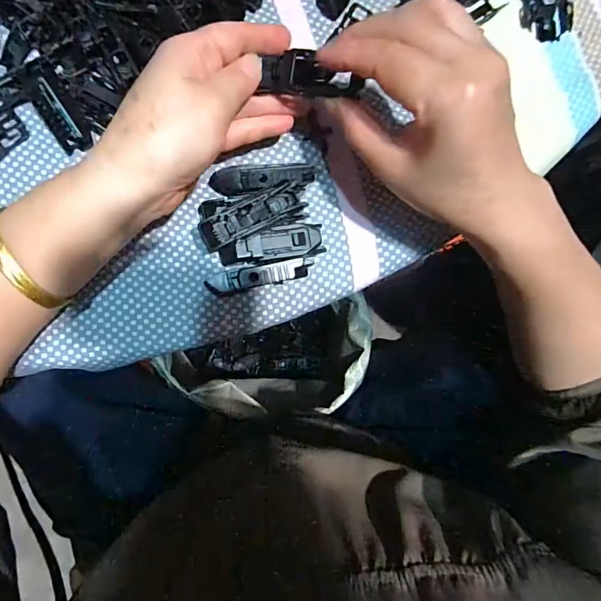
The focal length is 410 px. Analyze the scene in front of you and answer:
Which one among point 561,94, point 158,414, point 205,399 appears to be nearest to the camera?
point 561,94

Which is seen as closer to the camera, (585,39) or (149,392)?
(585,39)

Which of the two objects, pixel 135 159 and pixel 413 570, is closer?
pixel 135 159

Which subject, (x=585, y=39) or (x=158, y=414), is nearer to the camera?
(x=585, y=39)

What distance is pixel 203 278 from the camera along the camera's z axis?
255 millimetres

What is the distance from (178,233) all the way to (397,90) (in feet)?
0.49

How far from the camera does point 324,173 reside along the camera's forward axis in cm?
27.2

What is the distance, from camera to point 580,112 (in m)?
0.31

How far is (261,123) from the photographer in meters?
0.23

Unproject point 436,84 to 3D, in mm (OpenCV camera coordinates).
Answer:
(56, -92, 172)

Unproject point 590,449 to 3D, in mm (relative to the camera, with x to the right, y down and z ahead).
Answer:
(166, 85, 263)

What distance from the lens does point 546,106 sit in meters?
0.31

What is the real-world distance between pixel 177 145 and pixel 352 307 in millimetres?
395

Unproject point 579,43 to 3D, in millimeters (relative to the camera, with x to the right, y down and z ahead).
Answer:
(203, -192, 312)

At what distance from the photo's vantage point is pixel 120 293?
0.25 m

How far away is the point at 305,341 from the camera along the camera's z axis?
75.2 cm

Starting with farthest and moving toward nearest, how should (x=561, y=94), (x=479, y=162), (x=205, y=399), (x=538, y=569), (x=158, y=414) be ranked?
(x=205, y=399)
(x=158, y=414)
(x=561, y=94)
(x=538, y=569)
(x=479, y=162)

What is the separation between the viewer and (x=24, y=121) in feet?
0.77

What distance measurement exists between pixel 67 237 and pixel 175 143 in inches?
2.54

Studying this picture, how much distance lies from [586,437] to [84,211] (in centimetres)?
30.6

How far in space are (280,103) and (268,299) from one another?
4.71 inches

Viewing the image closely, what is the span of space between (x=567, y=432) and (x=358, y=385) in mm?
259

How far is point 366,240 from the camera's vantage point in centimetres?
27.5
